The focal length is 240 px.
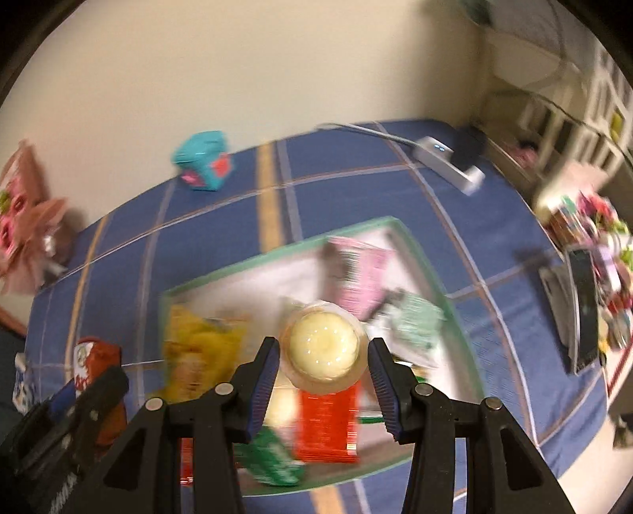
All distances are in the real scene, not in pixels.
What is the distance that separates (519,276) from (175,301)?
1.438 ft

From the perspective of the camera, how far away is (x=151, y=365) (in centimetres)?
23.1

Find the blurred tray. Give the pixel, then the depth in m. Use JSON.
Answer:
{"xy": [410, 259], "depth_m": 0.257}

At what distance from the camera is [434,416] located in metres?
0.056

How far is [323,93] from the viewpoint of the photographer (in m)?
0.392

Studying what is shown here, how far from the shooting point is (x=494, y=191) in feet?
1.056

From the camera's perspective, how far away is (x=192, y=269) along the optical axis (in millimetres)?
299

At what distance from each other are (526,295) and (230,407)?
33.5cm

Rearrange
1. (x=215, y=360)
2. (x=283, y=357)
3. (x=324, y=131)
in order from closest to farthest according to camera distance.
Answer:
(x=283, y=357)
(x=215, y=360)
(x=324, y=131)

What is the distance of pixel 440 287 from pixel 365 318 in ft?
0.277

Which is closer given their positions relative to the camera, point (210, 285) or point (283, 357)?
point (283, 357)

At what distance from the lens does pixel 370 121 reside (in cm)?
45.5

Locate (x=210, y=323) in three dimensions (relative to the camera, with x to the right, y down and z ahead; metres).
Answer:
(-0.090, 0.055, 0.186)

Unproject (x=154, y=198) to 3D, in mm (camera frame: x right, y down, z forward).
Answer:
(-332, -128, 414)

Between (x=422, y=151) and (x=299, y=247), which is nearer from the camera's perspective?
(x=299, y=247)

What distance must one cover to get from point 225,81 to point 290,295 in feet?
1.273

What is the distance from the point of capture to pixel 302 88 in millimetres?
376

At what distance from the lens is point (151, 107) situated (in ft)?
1.029
